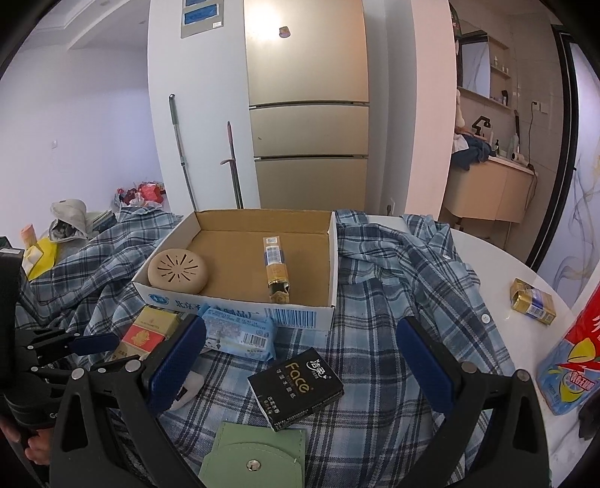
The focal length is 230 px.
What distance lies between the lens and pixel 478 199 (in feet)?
3.44

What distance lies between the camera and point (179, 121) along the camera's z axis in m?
1.31

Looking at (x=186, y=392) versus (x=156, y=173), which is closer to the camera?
(x=186, y=392)

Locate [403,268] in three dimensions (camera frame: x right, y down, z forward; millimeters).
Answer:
(129, 23, 263)

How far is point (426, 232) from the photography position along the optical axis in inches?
13.53

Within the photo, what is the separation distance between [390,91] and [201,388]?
1605mm

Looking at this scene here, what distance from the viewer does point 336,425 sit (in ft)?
0.46

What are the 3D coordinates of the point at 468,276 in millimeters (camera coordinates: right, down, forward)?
(212, 33, 231)

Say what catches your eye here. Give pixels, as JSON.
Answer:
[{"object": "red-and-blue plastic bag", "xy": [573, 360]}, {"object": "white coiled cable", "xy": [189, 382]}]

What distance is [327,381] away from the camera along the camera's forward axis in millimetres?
157

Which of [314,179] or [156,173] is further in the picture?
[156,173]

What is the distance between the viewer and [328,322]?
213 mm

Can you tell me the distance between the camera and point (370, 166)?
1.46m

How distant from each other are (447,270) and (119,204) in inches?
122.87

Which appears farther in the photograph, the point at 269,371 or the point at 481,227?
the point at 481,227

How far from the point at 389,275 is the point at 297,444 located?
8.71 inches

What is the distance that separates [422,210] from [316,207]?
1.992 ft

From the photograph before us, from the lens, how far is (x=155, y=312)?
20.8 centimetres
